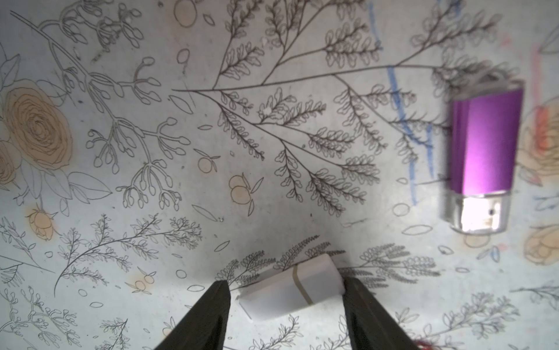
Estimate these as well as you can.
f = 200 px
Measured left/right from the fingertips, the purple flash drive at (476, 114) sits 59 millimetres right.
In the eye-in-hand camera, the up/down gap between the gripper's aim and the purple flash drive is 76 millimetres up.
